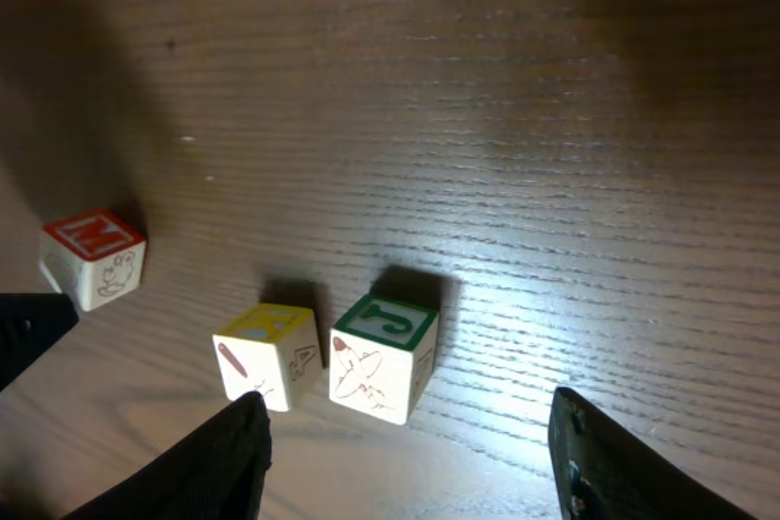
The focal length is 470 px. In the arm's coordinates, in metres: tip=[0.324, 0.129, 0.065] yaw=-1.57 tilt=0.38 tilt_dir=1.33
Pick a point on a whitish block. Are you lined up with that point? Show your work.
Whitish block: at (267, 348)
Where the gripper would land: (482, 291)
Gap right in the image ≈ -0.071 m
Gap up in the image ≈ -0.023 m
Image right, in the arm's axes = (cos(yaw), sin(yaw)) = (cos(-1.57), sin(-1.57)) = (0.001, -1.000)
Image up, in the arm's axes = (-sin(yaw), cos(yaw)) = (1.000, 0.001)
Move = gap right × image right + gap up × image up = -0.071 × (0.001, -1.000) + (-0.023) × (1.000, 0.001) = (-0.023, 0.071) m
New position = tip + move = (0.324, 0.129) + (-0.023, 0.071) = (0.301, 0.200) m
Distance to move = √((-0.023)² + 0.071²) = 0.075 m
Lined up (within 0.02 m)? 0.075 ≥ 0.02, so no
